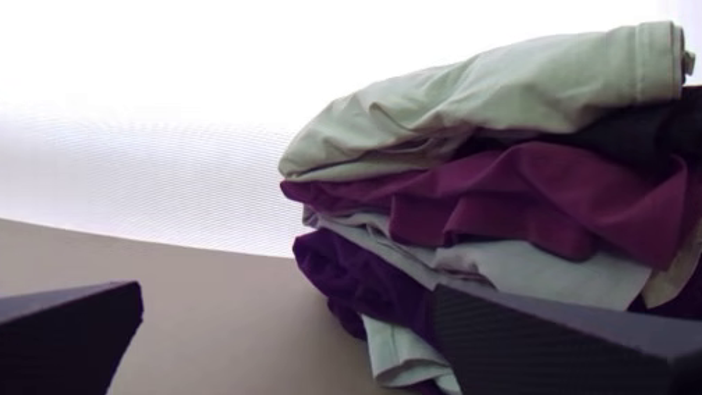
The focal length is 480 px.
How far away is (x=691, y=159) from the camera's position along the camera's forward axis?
19.5cm

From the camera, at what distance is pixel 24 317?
0.058 meters

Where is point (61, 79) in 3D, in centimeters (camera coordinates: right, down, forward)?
(-42.9, -17.5, 60.7)

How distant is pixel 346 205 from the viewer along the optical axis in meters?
0.375

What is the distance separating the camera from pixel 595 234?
0.220 m

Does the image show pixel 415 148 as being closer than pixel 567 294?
No

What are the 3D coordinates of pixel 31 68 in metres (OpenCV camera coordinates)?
(-0.490, -0.198, 0.602)

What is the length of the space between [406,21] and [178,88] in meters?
0.321

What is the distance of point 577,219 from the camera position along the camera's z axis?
0.718ft

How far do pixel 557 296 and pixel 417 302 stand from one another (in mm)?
113

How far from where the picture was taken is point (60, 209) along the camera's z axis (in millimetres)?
651

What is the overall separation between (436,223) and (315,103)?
0.368m

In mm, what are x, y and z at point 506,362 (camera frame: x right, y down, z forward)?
(29, 30, 81)

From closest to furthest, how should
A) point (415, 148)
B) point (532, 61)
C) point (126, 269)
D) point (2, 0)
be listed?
point (532, 61) → point (415, 148) → point (126, 269) → point (2, 0)

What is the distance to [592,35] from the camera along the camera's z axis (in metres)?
0.227

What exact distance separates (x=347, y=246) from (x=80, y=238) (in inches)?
15.43

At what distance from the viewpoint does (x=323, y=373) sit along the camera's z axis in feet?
1.132

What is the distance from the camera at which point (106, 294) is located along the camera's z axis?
0.279ft

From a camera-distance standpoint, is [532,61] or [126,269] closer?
[532,61]

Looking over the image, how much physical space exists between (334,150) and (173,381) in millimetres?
209

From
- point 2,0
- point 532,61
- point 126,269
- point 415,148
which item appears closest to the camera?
point 532,61

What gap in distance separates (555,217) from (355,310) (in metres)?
0.187
